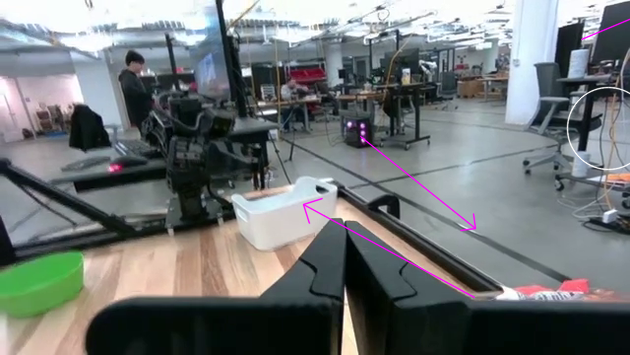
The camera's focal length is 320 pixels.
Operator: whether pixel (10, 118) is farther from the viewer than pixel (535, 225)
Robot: Yes.
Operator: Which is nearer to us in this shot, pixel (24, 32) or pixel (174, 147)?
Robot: Between pixel (24, 32) and pixel (174, 147), the lens is nearest to pixel (174, 147).
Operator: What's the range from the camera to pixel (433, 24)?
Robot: The distance from the camera to pixel (433, 24) is 5.49 metres.
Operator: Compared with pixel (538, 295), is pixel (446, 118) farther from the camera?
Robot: Yes.
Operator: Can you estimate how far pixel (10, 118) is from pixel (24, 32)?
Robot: A string stretched from pixel (24, 32) to pixel (10, 118) would measure 1.25 metres.
